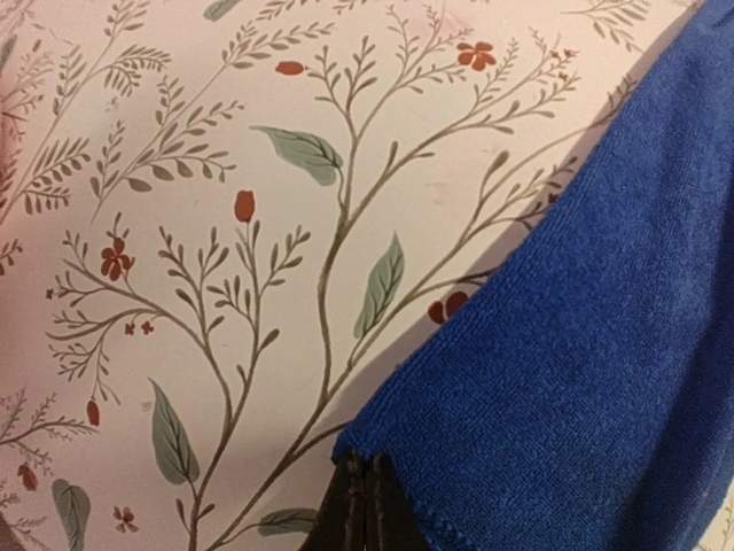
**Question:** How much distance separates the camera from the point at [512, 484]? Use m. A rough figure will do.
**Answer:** I'd estimate 0.09 m.

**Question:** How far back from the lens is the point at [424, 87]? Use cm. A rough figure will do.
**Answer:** Estimated at 12 cm.

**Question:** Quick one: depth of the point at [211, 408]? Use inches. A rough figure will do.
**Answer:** Somewhere near 4 in.

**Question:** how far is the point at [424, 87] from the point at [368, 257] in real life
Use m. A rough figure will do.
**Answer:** Close to 0.06 m.

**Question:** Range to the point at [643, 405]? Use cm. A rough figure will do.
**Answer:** 10 cm, roughly.

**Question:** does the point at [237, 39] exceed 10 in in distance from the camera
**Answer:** no

